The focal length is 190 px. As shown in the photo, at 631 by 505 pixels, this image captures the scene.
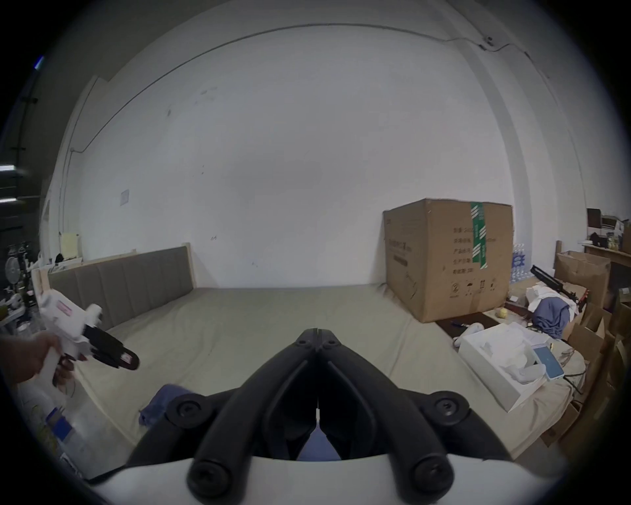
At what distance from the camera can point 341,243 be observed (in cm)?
124.5

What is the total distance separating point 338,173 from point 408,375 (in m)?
1.18

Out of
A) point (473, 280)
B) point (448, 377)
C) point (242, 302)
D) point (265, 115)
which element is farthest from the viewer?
point (265, 115)

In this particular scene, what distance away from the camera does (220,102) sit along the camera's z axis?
115.5cm

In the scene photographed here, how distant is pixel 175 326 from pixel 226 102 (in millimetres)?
1714

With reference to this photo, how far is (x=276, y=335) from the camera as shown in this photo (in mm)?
654

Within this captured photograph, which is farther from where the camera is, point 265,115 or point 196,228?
point 196,228

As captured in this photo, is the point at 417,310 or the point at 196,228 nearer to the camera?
the point at 417,310

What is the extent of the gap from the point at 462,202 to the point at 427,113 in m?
1.07

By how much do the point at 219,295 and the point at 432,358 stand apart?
48.52 inches

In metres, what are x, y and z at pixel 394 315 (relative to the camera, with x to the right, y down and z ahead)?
(0.349, 0.275, 0.748)

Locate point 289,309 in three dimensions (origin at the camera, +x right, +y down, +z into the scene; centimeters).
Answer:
(-13.0, 28.3, 89.4)

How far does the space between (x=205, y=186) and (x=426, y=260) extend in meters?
1.54

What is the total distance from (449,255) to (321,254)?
0.81 meters

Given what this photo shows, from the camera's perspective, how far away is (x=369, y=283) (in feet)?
4.15

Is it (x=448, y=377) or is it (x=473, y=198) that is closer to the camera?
(x=448, y=377)

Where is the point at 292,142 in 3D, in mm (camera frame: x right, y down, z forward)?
(-161, -787, 1177)

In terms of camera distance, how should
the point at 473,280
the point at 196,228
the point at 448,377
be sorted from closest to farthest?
the point at 448,377 < the point at 473,280 < the point at 196,228

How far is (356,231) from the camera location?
122.7 centimetres

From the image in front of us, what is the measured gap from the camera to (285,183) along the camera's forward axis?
122.1 cm

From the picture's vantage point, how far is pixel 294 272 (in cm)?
129.3

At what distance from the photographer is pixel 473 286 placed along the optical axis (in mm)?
601

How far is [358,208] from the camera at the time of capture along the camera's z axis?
1.21 meters
